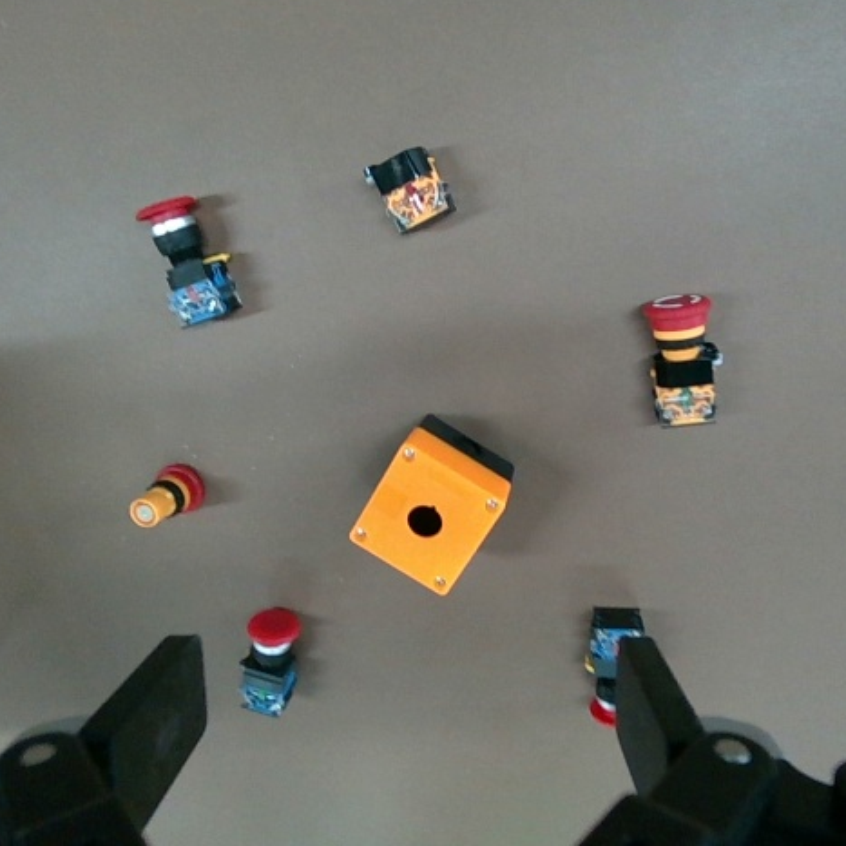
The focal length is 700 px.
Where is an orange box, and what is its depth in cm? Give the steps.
Location: (432, 504)
Endpoints: (395, 569), (475, 442)
Apparent size = sqrt((475 - 395)^2 + (569 - 442)^2) = 150 px
Actual size: about 9.6 cm
Depth = focal length * actual size / apparent size = 700 * 9.6 / 150 = 44.8 cm
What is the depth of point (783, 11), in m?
0.374
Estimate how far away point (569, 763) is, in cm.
54.0
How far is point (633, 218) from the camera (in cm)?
41.7
